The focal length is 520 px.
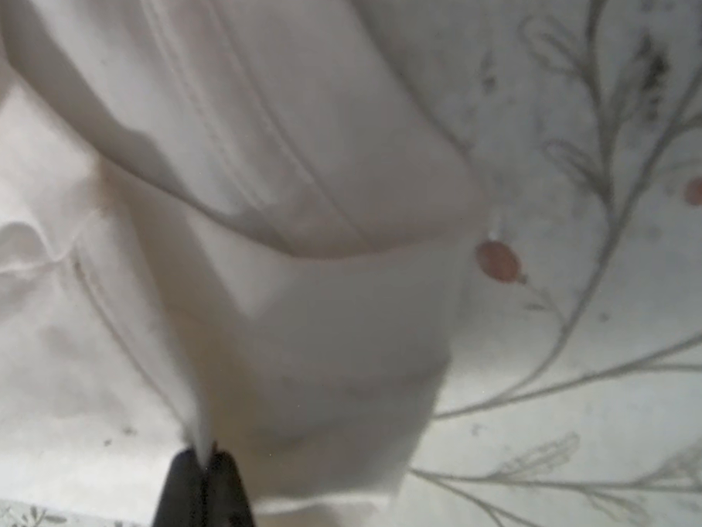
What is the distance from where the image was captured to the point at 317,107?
84 millimetres

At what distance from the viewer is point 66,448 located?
98 mm

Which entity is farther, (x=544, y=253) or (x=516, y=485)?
(x=516, y=485)

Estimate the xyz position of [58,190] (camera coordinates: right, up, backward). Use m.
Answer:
(-0.051, 0.011, -0.082)

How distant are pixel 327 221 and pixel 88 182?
0.042 metres

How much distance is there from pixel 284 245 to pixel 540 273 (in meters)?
0.042

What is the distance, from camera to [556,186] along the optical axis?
0.093 metres

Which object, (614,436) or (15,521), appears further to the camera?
(15,521)

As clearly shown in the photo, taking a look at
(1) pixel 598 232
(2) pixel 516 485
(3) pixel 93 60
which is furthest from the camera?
(2) pixel 516 485

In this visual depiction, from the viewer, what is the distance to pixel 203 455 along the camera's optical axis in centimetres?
9.3

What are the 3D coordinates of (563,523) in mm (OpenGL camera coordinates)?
(38, -46, -124)

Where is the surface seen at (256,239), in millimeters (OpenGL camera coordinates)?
(-17, 4, -92)

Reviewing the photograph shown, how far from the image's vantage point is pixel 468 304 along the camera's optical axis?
102 millimetres

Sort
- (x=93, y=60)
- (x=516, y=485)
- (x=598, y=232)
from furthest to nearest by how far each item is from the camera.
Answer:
(x=516, y=485) > (x=598, y=232) > (x=93, y=60)

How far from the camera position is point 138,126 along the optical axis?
0.081 m

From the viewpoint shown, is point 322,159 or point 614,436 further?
point 614,436

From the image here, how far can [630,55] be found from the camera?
3.31 inches

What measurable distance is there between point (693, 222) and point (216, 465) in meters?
0.083

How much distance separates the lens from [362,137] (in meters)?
0.087

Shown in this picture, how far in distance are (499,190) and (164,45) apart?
59 millimetres

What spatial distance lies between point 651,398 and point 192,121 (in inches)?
3.55

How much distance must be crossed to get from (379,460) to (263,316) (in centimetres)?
3.8

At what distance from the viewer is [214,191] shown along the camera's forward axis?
0.287ft
